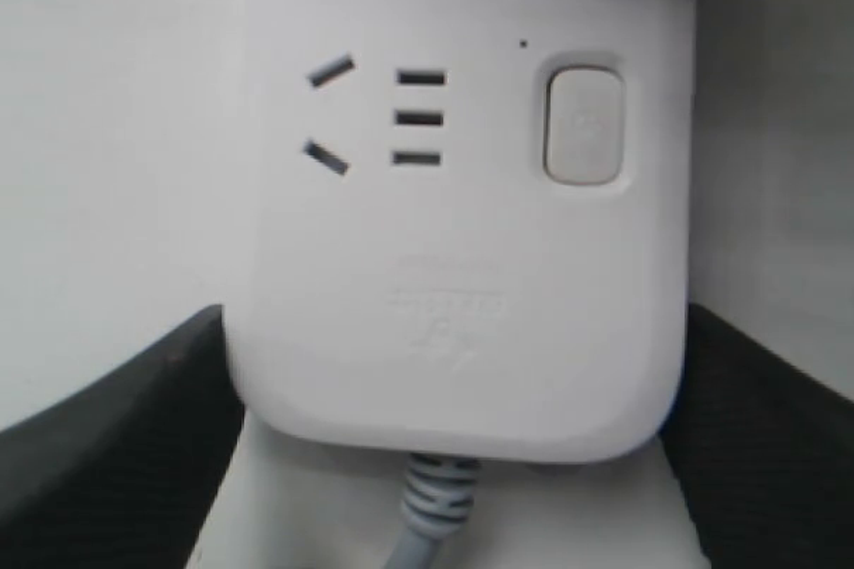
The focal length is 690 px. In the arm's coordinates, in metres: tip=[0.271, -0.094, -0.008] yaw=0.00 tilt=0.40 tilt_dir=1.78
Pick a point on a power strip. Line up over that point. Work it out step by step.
Power strip: at (472, 57)
Going straight down, the gripper lands at: (458, 384)
Offset right in the image ≈ 0.003 m
Offset up in the image ≈ 0.053 m
Image right, in the arm's axes = (cos(yaw), sin(yaw)) = (cos(0.00), sin(0.00)) = (1.000, 0.000)
Image up, in the arm's axes = (-sin(yaw), cos(yaw)) = (0.000, 1.000)
Move = offset right * image right + offset up * image up = 0.003 * (1.000, 0.000) + 0.053 * (0.000, 1.000) = (0.003, 0.053) m
Goal = tip + move = (0.271, -0.094) + (0.003, 0.053) = (0.274, -0.041) m
Distance to move = sqrt(0.003^2 + 0.053^2) = 0.053 m
Lined up before the move (within 0.02 m)? 0.053 >= 0.02, so no
